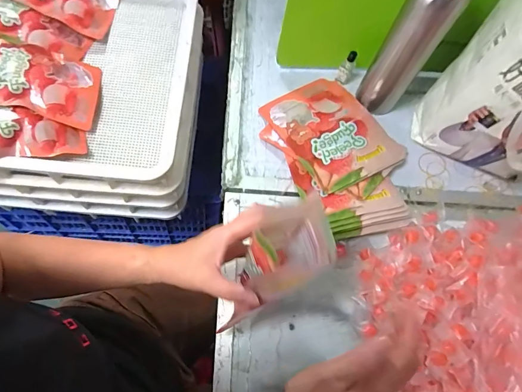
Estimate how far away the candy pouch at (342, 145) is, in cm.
63.0
